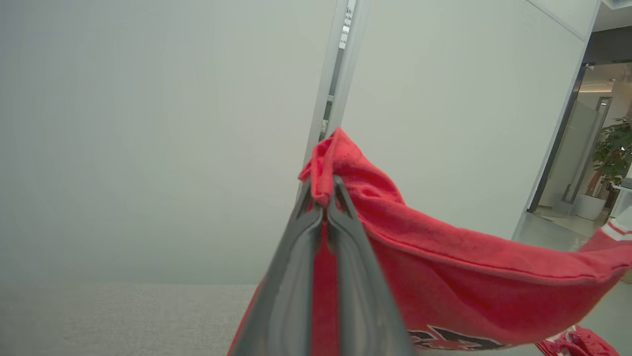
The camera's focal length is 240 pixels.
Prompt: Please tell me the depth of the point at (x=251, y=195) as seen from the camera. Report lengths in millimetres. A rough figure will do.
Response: 664 millimeters

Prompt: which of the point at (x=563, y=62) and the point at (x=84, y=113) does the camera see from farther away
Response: the point at (x=563, y=62)

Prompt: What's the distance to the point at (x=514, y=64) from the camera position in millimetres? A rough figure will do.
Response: 822 millimeters

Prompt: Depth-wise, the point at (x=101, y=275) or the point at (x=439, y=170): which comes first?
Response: the point at (x=101, y=275)

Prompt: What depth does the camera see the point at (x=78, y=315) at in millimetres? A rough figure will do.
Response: 294 millimeters

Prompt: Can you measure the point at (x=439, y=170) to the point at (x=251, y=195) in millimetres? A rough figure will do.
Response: 635 millimeters

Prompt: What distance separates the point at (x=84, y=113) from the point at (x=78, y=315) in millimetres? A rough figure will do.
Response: 428 millimeters

